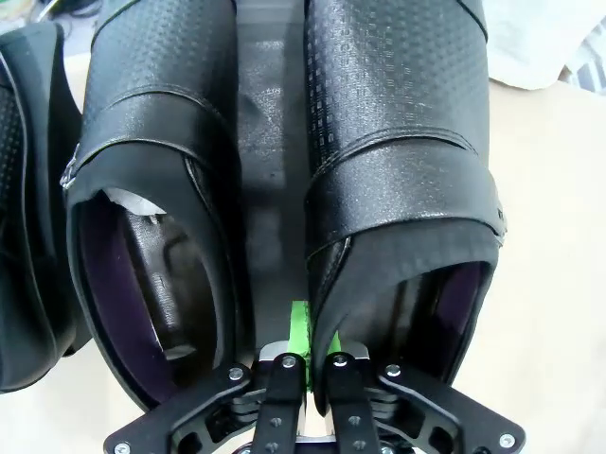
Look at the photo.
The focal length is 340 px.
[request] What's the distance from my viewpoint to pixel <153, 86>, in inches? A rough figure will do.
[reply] 4 inches
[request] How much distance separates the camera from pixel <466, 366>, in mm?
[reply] 284 millimeters
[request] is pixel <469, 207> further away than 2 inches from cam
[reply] Yep
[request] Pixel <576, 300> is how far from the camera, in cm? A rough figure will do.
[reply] 29 centimeters
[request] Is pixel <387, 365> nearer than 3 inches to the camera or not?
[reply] Nope
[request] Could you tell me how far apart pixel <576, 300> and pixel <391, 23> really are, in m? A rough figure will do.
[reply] 0.37 meters
